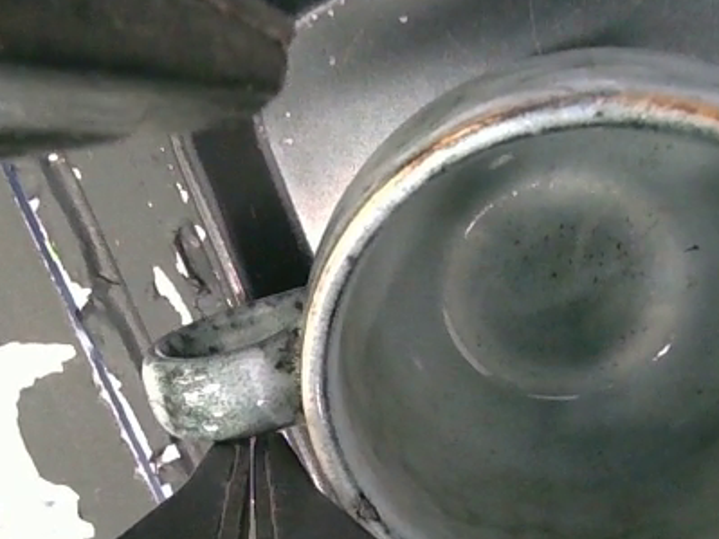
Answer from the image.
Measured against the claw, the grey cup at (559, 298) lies right.
